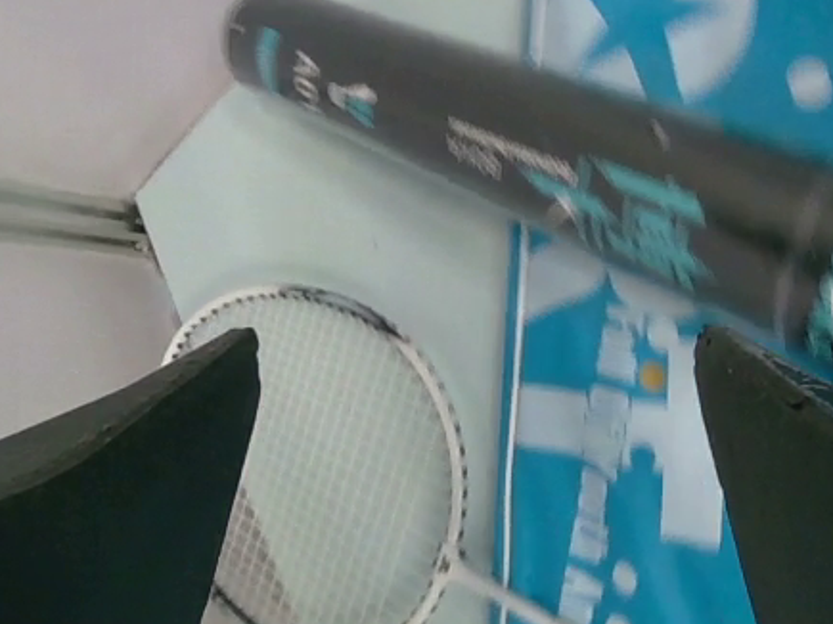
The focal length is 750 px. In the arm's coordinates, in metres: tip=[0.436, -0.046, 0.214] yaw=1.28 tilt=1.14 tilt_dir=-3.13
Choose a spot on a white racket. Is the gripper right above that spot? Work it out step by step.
White racket: at (339, 557)
Spot straight below the gripper: (735, 362)
Gap right in the picture ≈ -0.218 m
Gap up in the picture ≈ -0.101 m
Picture right, in the arm's axes = (cos(yaw), sin(yaw)) = (cos(1.28), sin(1.28)) = (0.287, 0.958)
Picture up, in the arm's axes = (-sin(yaw), cos(yaw)) = (-0.958, 0.287)
Move = gap right * picture right + gap up * picture up = -0.218 * (0.287, 0.958) + (-0.101) * (-0.958, 0.287) = (0.034, -0.238) m
Goal = tip + move = (0.436, -0.046) + (0.034, -0.238) = (0.470, -0.284) m
Distance to move = sqrt(0.034^2 + (-0.238)^2) = 0.240 m
Lined up (within 0.02 m)? 0.240 >= 0.02, so no
